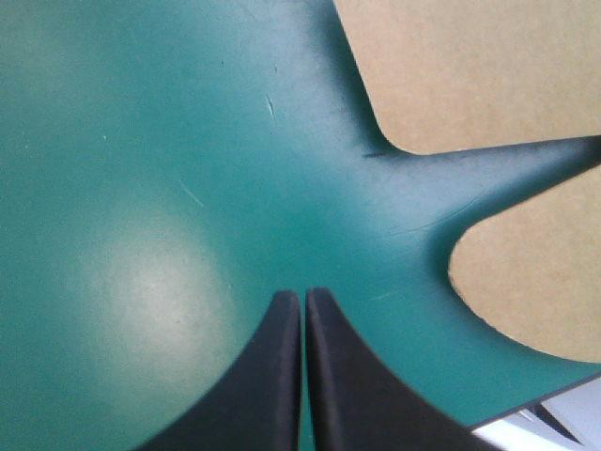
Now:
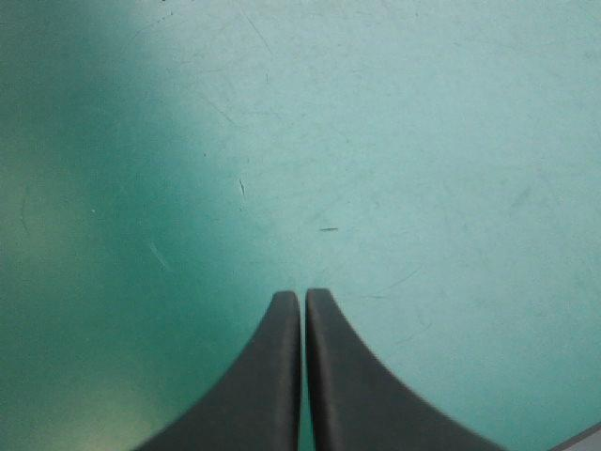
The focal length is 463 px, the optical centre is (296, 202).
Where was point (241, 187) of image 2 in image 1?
[270, 104]
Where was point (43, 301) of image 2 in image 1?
[70, 238]
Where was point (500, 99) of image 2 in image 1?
out of view
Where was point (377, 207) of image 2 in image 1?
[431, 126]
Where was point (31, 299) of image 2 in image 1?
[57, 236]
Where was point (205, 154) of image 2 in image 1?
[223, 62]
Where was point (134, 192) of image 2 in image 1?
[146, 113]
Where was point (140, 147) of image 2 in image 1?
[143, 53]
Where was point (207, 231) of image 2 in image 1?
[234, 160]
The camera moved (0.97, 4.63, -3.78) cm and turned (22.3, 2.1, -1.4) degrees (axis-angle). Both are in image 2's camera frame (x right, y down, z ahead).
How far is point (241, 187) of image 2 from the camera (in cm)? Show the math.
Same point in image 1: (270, 104)
Lens distortion: small
With the camera's turn undone = (270, 104) rotated by (-22.3, -2.1, 1.4) degrees = (253, 286)
Parallax in y = 286 - 187 = 99 px
Pixels from centre = 286 - 202 = 84 px
Depth = (focal length × move down - pixels from centre × move ahead) / parallax = (463 × 4.63 - 84 × (-3.78)) / 99 = (2143.69 - (-317.52)) / 99 = 2461.21 / 99 = 24.9 cm
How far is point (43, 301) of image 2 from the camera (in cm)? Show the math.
Same point in image 1: (70, 238)
Lens distortion: small
With the camera's turn undone = (70, 238) rotated by (-22.3, -2.1, 1.4) degrees = (17, 431)
Parallax in y = 431 - 301 = 130 px
Pixels from centre = 431 - 202 = 229 px
Depth = (focal length × move down - pixels from centre × move ahead) / parallax = (463 × 4.63 - 229 × (-3.78)) / 130 = (2143.69 - (-865.62)) / 130 = 3009.31 / 130 = 23.1 cm
